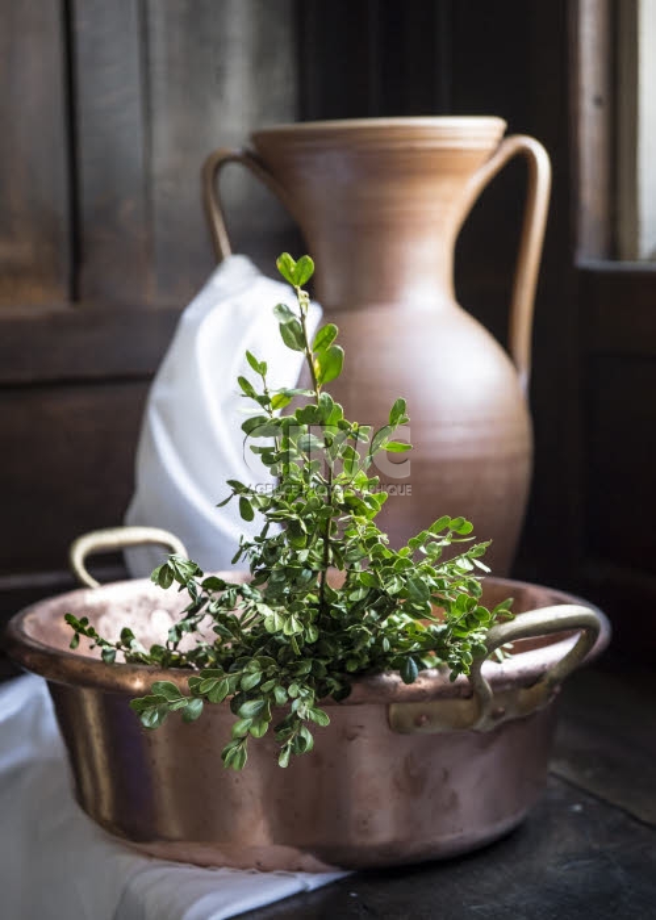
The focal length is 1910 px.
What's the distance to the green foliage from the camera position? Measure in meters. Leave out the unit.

1.14

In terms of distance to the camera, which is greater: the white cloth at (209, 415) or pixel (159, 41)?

pixel (159, 41)

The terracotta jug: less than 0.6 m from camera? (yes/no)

no

